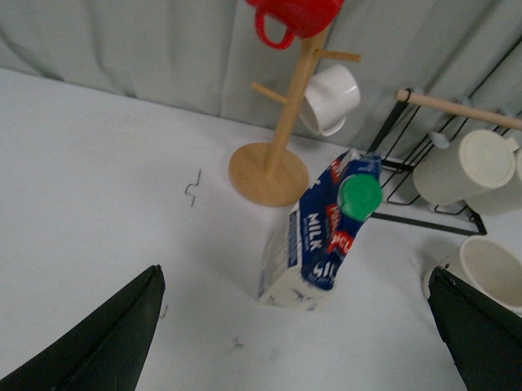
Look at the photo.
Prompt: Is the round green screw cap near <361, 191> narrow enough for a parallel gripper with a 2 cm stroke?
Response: nope

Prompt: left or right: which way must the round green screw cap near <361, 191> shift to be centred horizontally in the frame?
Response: left

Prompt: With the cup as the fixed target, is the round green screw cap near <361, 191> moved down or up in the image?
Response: up

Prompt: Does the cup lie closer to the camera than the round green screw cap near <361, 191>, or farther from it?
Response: farther

